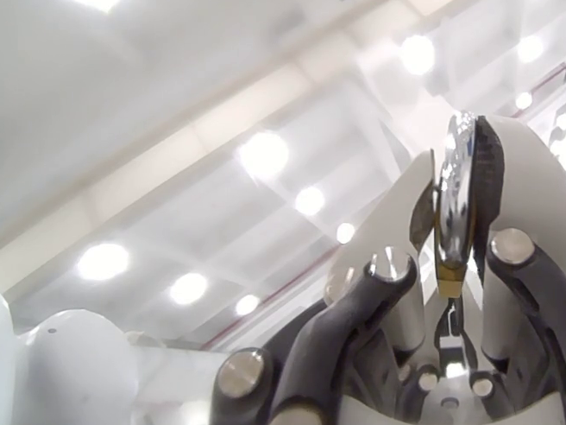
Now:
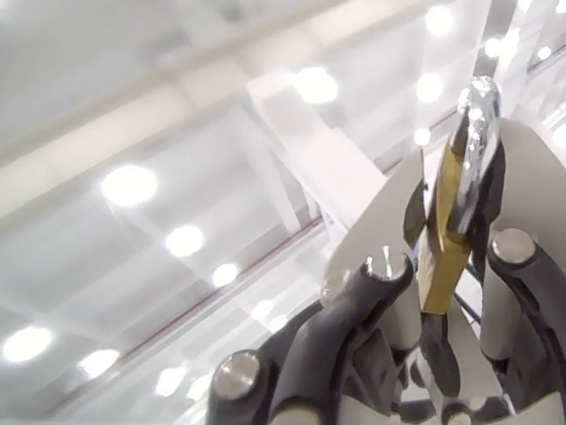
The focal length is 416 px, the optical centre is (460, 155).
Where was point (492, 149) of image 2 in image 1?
moved
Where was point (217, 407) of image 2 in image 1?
on the gripper
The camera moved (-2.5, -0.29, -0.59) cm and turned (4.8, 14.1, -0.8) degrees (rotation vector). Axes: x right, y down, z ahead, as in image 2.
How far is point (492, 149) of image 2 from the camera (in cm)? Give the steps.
Match in image 1: it moved, so can't triangulate
Depth by eye ≈ 11.5 cm
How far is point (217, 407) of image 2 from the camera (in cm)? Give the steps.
Match in image 1: it moves with the camera, so can't triangulate
Depth by eye ≈ 7.2 cm
